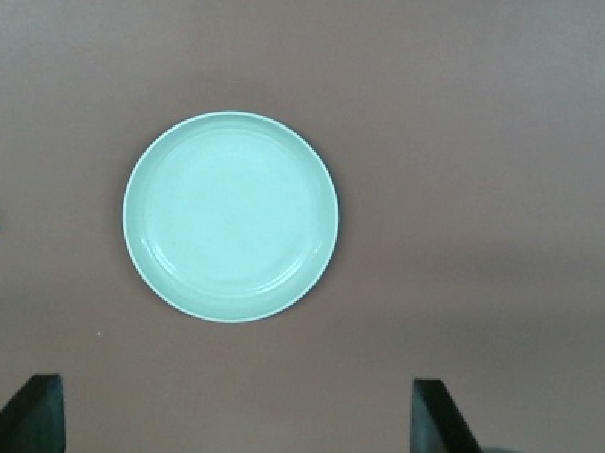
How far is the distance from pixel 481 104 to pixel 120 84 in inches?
13.42

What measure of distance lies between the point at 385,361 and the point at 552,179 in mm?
242

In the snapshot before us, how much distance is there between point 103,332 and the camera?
1.926ft

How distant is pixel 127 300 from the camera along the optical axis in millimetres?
582

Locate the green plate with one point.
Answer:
(230, 216)

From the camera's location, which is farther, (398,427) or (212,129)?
(398,427)

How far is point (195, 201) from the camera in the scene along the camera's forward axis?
0.559 meters

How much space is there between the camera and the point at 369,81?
549 millimetres

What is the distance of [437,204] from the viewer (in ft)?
1.893

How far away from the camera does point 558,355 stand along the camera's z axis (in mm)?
614

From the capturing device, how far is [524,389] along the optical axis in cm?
62.0

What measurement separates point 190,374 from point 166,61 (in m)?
0.306

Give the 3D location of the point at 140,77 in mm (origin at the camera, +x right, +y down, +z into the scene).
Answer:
(-151, -139, 537)

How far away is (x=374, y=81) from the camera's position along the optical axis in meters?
0.550

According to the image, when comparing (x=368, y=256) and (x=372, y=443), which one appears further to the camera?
(x=372, y=443)

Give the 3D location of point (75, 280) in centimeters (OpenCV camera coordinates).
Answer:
(-22.1, 5.3, 57.5)

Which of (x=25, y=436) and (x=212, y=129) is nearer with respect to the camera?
(x=25, y=436)

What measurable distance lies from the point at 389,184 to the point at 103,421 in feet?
1.220
